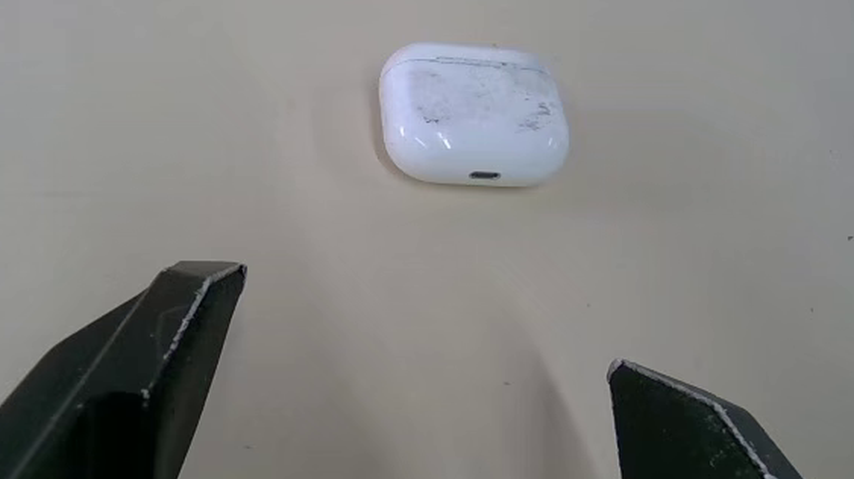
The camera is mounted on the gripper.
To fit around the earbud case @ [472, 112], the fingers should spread 46 mm.
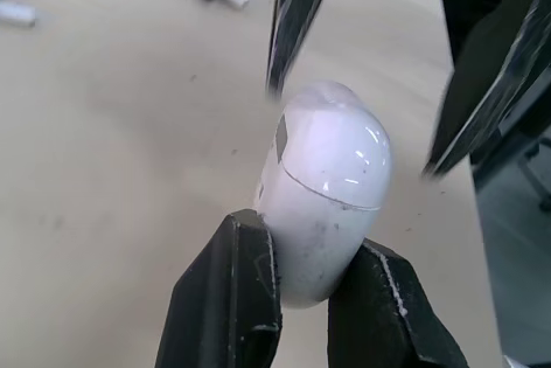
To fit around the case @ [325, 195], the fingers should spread 22 mm.
